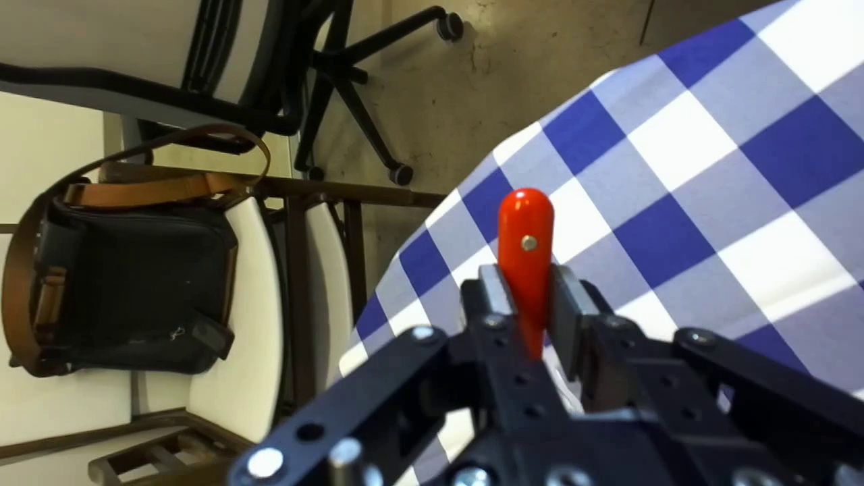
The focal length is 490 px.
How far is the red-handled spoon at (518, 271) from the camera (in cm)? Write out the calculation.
Actual size ≈ 1.6 cm
Opposite edges: (501, 271), (550, 273)
Size in the image = √((550 - 501)² + (273 - 271)²) = 49 px
Depth = focal length · actual size / size in the image = 490 · 1.6 / 49 = 16.0 cm
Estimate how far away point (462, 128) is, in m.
1.34
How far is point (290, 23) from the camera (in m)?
0.91
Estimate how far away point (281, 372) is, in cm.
78.8
